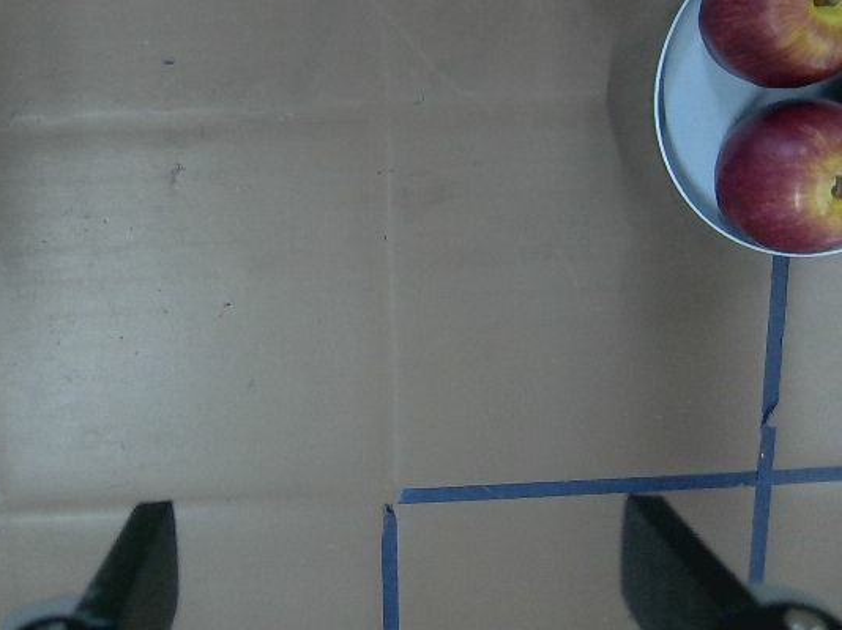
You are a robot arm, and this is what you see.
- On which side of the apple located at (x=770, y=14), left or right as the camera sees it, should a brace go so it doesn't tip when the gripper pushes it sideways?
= right
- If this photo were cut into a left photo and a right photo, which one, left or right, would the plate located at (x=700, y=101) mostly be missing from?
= left
